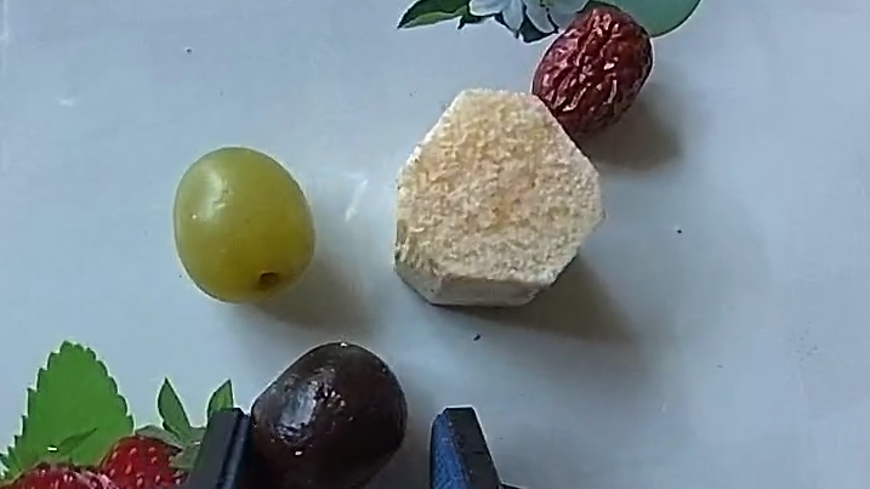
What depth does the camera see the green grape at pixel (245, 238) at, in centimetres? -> approximately 12.2 centimetres
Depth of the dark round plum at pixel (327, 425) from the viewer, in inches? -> approximately 4.4 inches
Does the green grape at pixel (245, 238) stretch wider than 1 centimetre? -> yes
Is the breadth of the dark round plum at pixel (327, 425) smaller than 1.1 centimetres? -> no
